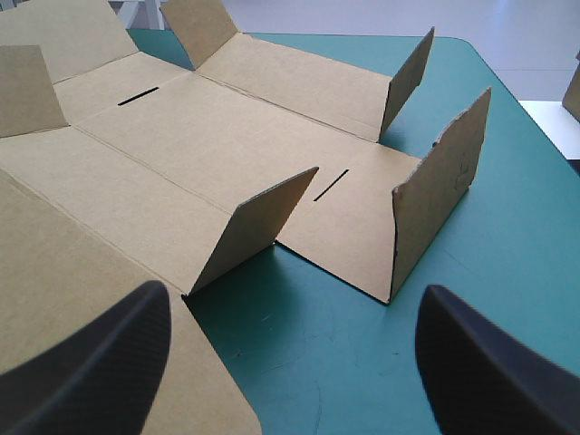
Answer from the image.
How much more distant from the viewpoint is point (483, 313) than point (429, 308)?
a) 41.8 cm b) 5.6 cm c) 21.4 cm d) 11.0 cm
c)
What is the distance between the camera and point (298, 126)?
a) 50.8 cm b) 31.1 cm
a)
What is the depth value of point (501, 290)?
a) 34.3 cm b) 66.5 cm
a)
Can you tell how far point (43, 326) is from the camera?
a) 128.1 cm b) 14.5 cm c) 62.0 cm d) 30.0 cm
d)
I'd like to know the distance between point (171, 391) and point (429, 308).
a) 40.8 cm b) 21.1 cm c) 151.8 cm d) 78.7 cm
b)
Please give distance of point (235, 182) from point (43, 326).
a) 33.4 cm b) 57.1 cm c) 19.6 cm d) 97.5 cm
c)
Less than 10 cm between the lens and point (171, 391)?
a) Yes b) No
b)
